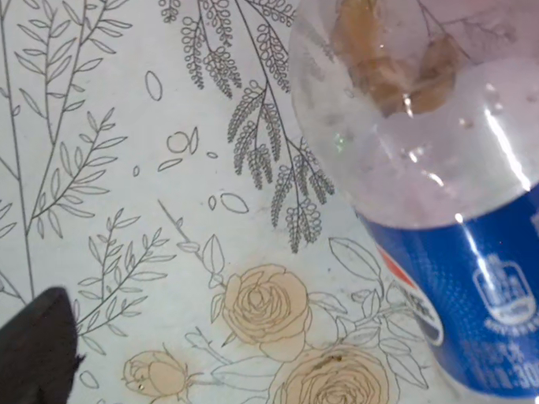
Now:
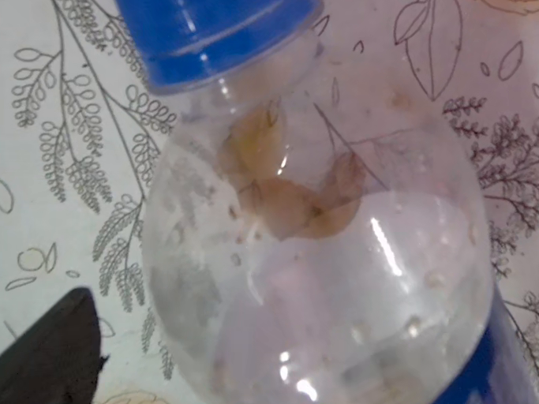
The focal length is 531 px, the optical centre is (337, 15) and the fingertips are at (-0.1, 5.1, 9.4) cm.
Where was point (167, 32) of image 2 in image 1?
out of view
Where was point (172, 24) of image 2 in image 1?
out of view
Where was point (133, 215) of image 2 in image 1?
[260, 98]
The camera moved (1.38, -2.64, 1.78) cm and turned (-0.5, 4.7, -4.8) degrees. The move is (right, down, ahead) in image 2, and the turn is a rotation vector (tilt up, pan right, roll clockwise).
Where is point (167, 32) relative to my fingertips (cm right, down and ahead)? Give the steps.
Match in image 1: out of view, so can't triangulate
Depth by eye ~ 7.9 cm
Right of the camera = (x - centre x) * depth / focal length = (167 - 337) * 7.9 / 531 = -2.5 cm
Down from the camera = (y - centre y) * depth / focal length = (32 - 15) * 7.9 / 531 = 0.3 cm
From the fingertips = (right, down, depth) - fingertips = (-2.5, 0.3, 7.9) - (-0.1, 5.1, 9.4) = (-2.4, -4.8, -1.5) cm
Between the fingers? no
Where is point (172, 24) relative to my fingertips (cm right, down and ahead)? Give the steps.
Match in image 1: out of view, so can't triangulate
Depth by eye ~ 7.8 cm
Right of the camera = (x - centre x) * depth / focal length = (172 - 337) * 7.8 / 531 = -2.4 cm
Down from the camera = (y - centre y) * depth / focal length = (24 - 15) * 7.8 / 531 = 0.1 cm
From the fingertips = (right, down, depth) - fingertips = (-2.4, 0.1, 7.8) - (-0.1, 5.1, 9.4) = (-2.3, -5.0, -1.6) cm
Between the fingers? no
